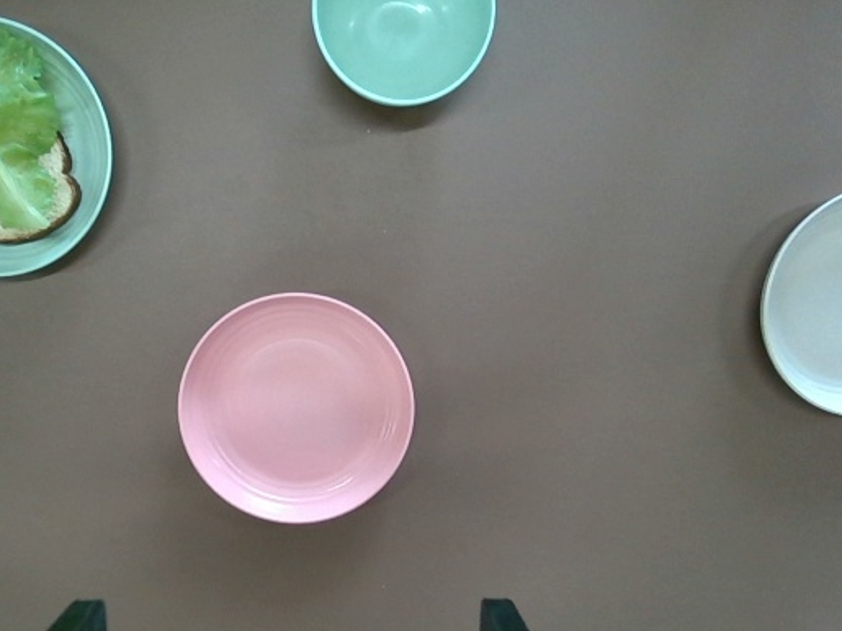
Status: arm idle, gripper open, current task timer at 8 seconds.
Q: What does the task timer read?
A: 8 seconds
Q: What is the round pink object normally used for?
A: Serving food
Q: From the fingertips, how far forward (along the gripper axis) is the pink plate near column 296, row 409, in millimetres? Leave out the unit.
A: 392
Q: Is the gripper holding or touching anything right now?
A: No, the gripper isn't holding or touching anything.
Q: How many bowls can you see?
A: One bowl
